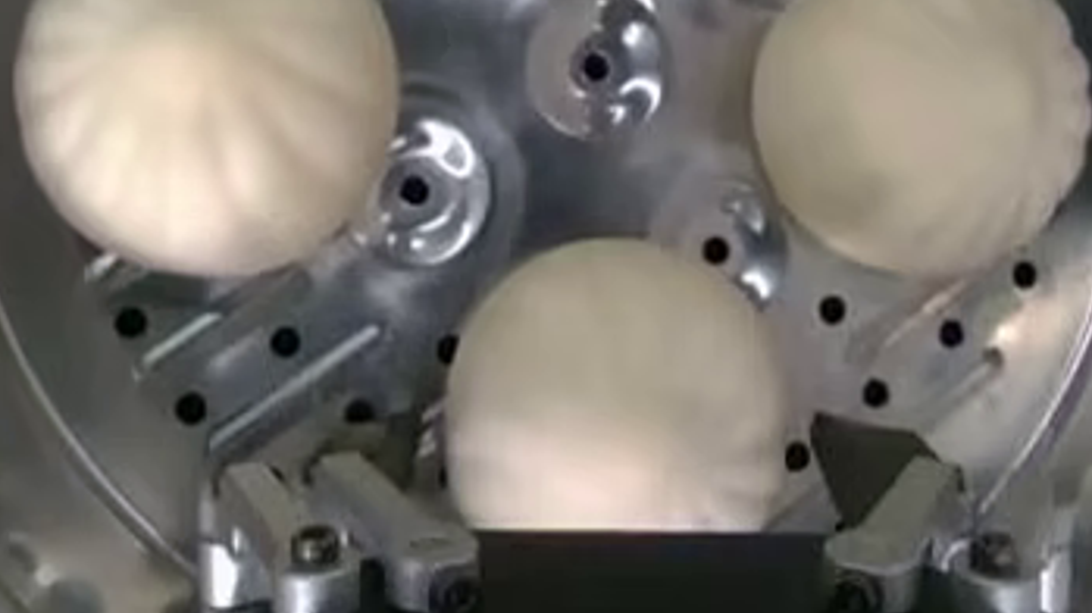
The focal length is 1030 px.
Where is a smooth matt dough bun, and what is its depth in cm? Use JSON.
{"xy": [208, 76], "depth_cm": 19.0}
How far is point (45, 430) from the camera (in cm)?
21.0
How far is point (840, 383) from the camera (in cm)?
24.6
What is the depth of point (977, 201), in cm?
20.9
